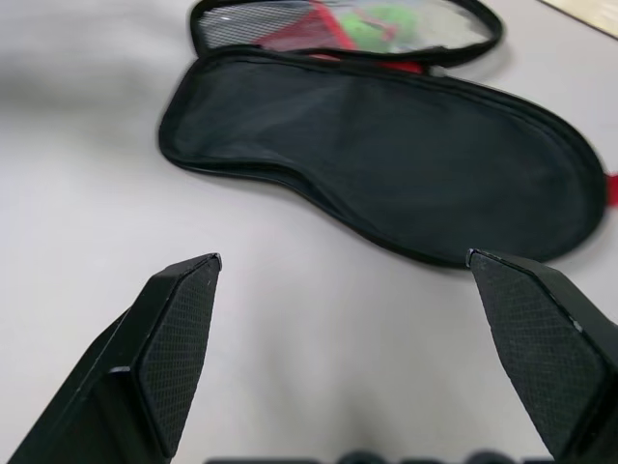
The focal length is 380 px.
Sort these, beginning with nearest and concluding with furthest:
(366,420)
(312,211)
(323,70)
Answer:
(366,420)
(312,211)
(323,70)

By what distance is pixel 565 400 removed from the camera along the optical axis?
6.6 cm

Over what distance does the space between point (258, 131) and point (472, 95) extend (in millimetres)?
171

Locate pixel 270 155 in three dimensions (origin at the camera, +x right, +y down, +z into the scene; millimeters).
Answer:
(-20, -46, 229)

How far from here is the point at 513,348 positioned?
8.2cm

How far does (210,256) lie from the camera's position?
0.098 meters

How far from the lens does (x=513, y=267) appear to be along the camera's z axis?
84 mm

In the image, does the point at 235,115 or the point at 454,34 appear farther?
the point at 454,34

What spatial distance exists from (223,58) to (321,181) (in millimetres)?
153

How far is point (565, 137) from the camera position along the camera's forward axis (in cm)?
26.8

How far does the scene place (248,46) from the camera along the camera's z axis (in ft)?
0.984

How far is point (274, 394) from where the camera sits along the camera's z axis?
150 millimetres

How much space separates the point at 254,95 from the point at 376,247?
0.146 m

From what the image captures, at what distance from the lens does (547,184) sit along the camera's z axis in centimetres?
23.7

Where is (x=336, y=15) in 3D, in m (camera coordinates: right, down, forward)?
(0.031, -0.207, 0.362)

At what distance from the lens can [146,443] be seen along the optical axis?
64 millimetres

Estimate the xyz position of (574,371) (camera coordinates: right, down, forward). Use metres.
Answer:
(0.046, 0.024, 0.063)

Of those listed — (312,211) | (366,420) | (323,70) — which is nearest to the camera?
(366,420)

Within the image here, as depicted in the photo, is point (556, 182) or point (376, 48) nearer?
point (556, 182)

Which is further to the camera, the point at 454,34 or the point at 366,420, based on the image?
the point at 454,34

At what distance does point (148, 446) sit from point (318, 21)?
36.9 centimetres

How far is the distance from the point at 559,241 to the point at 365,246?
110mm

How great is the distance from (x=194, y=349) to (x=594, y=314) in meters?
0.077
